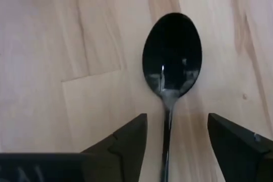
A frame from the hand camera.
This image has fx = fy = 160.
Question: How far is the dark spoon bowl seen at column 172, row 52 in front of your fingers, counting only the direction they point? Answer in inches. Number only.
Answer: 0.4

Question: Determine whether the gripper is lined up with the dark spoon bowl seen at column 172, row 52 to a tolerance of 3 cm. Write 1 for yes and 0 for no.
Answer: 0

